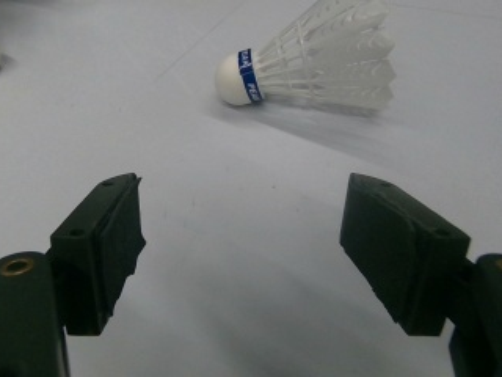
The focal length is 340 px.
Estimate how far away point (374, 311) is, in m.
0.113
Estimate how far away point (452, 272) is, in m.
0.068
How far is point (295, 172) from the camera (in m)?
0.152
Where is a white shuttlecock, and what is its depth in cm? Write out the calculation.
Pixel: (322, 65)
Edge pixels: (234, 54), (388, 54)
Size in the image = 388 - 234 = 154 px
Physical size ≈ 6.8 cm
Distance from the camera = focal length × physical size / size in the image = 340 × 6.8 / 154 = 15.0 cm
